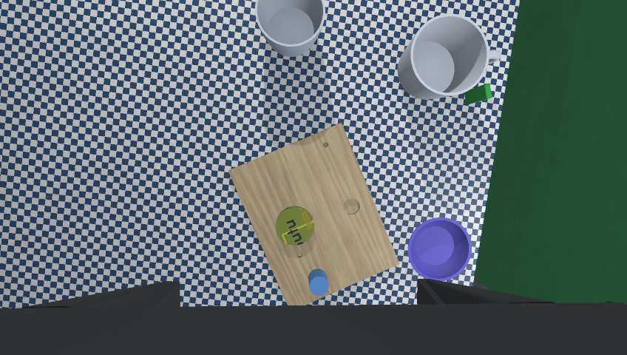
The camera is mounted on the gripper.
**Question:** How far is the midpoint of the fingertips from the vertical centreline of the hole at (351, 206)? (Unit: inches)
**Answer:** 3.0 inches

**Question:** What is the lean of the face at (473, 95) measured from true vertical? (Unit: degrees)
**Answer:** 0°

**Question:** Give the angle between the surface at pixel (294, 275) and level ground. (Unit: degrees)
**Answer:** 0°

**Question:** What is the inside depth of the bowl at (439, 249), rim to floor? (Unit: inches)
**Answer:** 0.7 inches

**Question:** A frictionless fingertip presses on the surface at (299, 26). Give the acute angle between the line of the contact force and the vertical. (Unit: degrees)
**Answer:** 0°

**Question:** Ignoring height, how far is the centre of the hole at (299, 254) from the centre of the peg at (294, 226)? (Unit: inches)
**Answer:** 1.5 inches

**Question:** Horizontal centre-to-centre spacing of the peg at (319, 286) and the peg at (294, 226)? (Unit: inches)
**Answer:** 3.0 inches

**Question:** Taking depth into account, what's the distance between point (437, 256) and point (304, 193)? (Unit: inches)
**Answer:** 7.8 inches

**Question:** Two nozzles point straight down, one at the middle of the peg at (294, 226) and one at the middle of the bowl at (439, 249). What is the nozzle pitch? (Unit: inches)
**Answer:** 7.5 inches

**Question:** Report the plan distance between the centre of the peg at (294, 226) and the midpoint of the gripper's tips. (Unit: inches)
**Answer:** 1.7 inches

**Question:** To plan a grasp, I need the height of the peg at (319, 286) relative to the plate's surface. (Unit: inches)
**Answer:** 1.2 inches

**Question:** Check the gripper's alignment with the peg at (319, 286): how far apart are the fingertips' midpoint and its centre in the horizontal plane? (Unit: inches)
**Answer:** 4.6 inches

